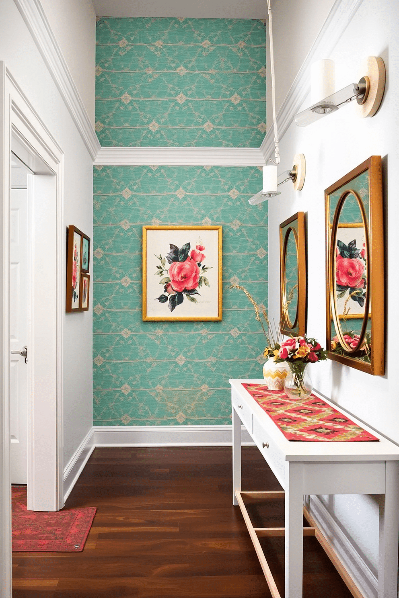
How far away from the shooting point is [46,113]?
261cm

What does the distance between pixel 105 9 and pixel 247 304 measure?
2.91m

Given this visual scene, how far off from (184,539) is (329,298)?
1.52 metres

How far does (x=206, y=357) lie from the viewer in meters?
4.32

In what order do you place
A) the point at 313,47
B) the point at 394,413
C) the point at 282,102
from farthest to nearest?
the point at 282,102 → the point at 313,47 → the point at 394,413

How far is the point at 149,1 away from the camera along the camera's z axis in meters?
4.09

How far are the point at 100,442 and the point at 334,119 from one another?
329 cm

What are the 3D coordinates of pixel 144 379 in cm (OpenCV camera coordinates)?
(-50, 73, 429)

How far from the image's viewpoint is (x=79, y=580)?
2.21 m

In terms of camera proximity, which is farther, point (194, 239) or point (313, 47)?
point (194, 239)

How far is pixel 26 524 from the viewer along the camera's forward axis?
2.75 m

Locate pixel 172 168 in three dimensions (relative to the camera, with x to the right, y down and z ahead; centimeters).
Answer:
(-24, -119, 431)

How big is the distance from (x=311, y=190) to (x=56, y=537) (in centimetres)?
246

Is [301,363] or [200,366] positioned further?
[200,366]

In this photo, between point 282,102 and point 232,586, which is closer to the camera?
point 232,586

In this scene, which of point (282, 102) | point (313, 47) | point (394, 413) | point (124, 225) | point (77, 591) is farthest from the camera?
point (124, 225)

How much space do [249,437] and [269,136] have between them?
104 inches

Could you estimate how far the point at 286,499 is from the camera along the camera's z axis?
5.44 feet

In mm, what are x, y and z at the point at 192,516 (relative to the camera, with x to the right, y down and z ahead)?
(-42, 1313, 2861)

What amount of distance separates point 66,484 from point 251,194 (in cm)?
286

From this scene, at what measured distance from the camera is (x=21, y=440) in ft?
11.2

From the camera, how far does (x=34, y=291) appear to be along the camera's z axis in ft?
9.44

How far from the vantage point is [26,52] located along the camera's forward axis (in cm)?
223
